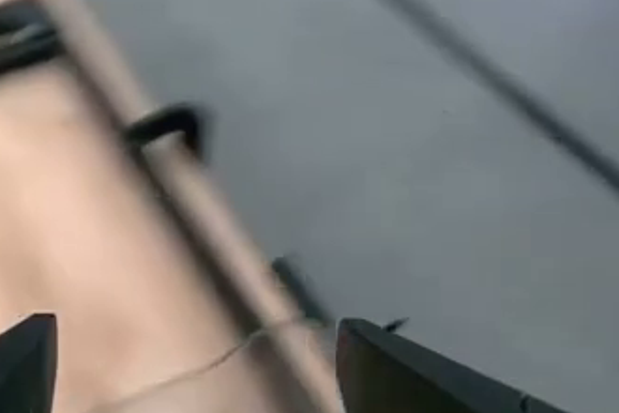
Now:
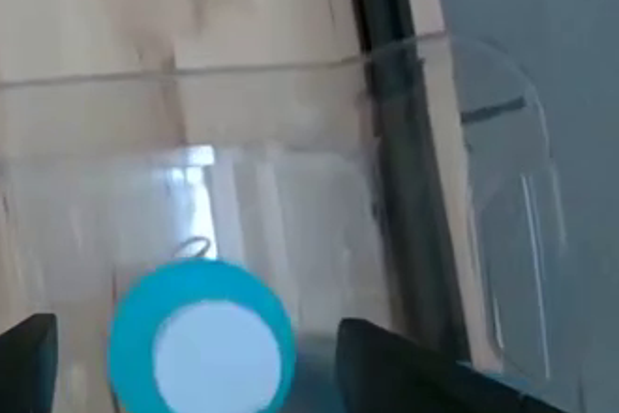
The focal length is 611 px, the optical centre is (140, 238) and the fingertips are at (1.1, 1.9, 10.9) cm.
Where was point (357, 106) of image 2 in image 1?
[250, 378]
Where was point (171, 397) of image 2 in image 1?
out of view
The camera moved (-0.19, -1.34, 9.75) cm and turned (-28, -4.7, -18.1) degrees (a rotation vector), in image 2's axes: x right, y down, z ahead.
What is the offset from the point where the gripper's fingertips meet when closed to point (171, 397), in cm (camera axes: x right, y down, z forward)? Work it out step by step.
Same point in image 1: out of view, so can't triangulate
Estimated depth: about 13.7 cm
Right of the camera = (x - centre x) * depth / focal length = (171 - 140) * 13.7 / 611 = 0.7 cm
Down from the camera = (y - centre y) * depth / focal length = (397 - 238) * 13.7 / 611 = 3.6 cm
From the fingertips = (right, down, depth) - fingertips = (0.7, 3.6, 13.7) - (1.1, 1.9, 10.9) = (-0.4, 1.7, 2.8) cm
Between the fingers? no
